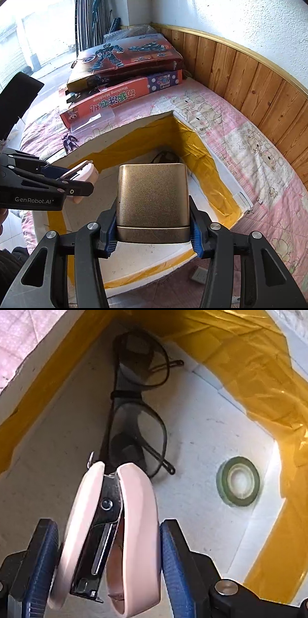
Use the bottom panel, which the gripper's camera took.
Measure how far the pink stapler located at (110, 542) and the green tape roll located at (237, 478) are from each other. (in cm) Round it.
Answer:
21 centimeters
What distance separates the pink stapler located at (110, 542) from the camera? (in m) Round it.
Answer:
0.11 meters
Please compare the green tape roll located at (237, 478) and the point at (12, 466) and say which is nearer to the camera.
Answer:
the point at (12, 466)
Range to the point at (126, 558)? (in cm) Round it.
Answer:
10 centimeters
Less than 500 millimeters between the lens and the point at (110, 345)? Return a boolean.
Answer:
true
